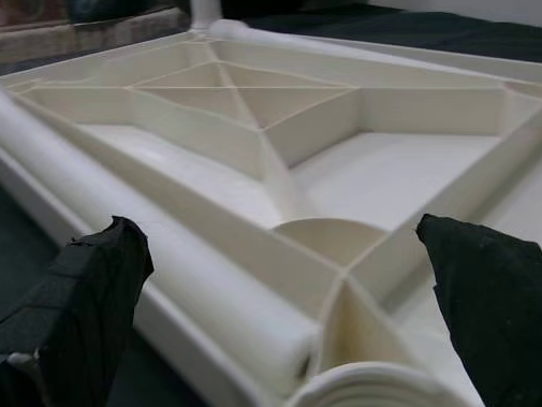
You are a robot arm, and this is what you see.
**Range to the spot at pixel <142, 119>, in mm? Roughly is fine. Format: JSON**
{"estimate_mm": 359}

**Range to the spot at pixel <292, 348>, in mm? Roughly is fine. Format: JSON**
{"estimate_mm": 126}

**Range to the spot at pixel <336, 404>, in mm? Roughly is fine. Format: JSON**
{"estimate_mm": 112}

